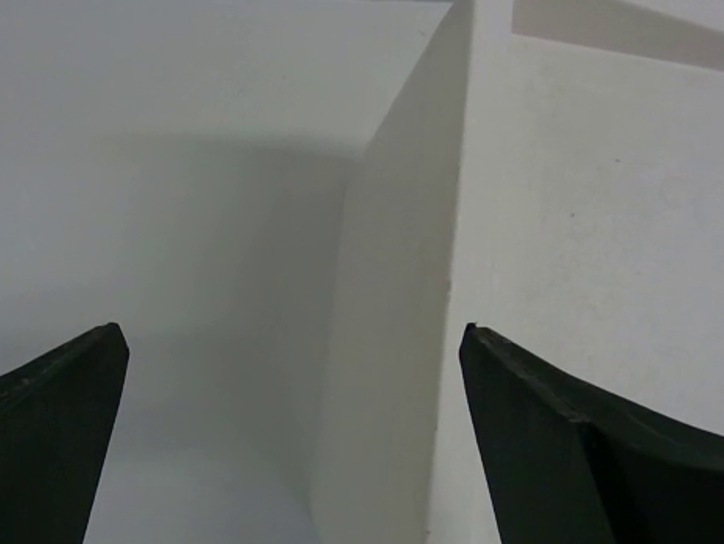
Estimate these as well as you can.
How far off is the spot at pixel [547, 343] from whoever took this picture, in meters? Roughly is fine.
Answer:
0.22m
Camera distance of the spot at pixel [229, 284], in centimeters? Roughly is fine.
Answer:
44cm
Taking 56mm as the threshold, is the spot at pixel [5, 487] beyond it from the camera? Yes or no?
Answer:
yes
